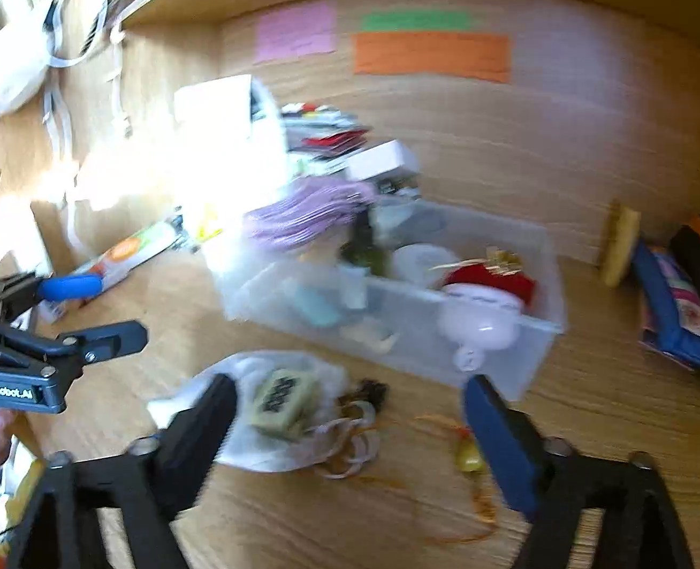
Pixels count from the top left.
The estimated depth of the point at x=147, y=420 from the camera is 7 inches.
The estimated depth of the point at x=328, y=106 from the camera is 17 inches.
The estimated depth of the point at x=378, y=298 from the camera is 8 inches.
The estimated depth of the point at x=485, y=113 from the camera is 14 inches.
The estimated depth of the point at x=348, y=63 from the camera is 15 inches.
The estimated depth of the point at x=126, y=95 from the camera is 13 inches.
